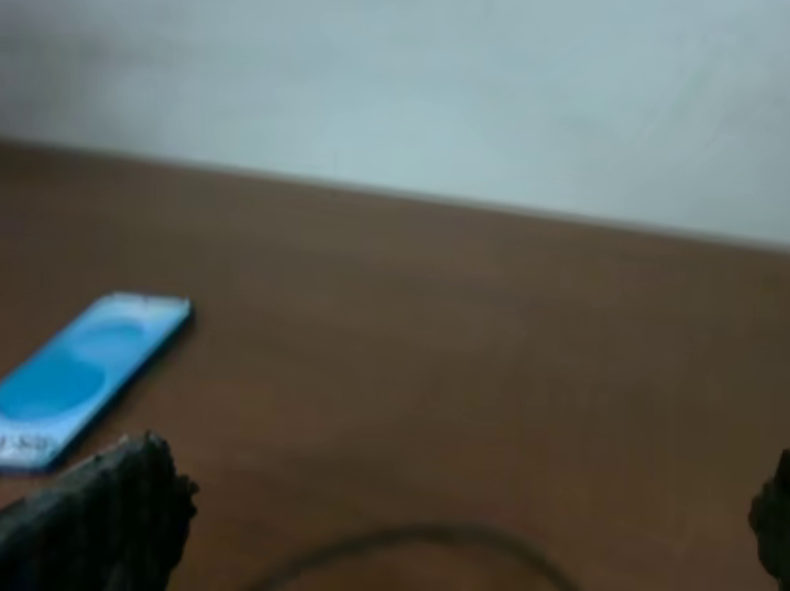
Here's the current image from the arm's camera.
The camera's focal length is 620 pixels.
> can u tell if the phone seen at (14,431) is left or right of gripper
left
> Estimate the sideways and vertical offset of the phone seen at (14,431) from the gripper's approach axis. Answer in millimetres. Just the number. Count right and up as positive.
[-255, -161]
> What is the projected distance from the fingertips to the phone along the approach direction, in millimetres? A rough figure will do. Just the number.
190
